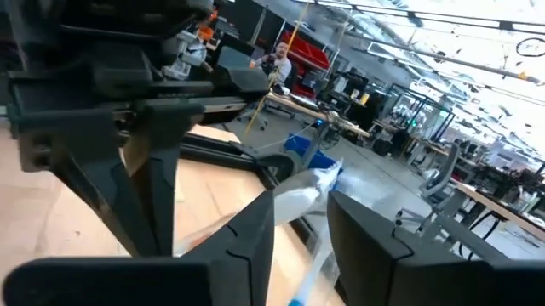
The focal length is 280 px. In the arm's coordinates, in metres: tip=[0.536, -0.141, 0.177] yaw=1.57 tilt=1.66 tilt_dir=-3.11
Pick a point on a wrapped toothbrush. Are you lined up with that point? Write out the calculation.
Wrapped toothbrush: at (308, 191)
Going straight down, the gripper lands: below the image
Error right in the image ≈ 0.010 m
Error up in the image ≈ 0.028 m
Image right, in the arm's axes = (cos(yaw), sin(yaw)) = (cos(1.57), sin(1.57)) = (0.001, 1.000)
Image up, in the arm's axes = (-sin(yaw), cos(yaw)) = (-1.000, 0.001)
Move = error right * image right + error up * image up = 0.010 * (0.001, 1.000) + 0.028 * (-1.000, 0.001) = (-0.028, 0.010) m
New position = tip + move = (0.536, -0.141) + (-0.028, 0.010) = (0.508, -0.131) m
Length of the move = sqrt((-0.028)^2 + 0.010^2) = 0.030 m
Lined up (within 0.02 m)? 0.030 >= 0.02, so no
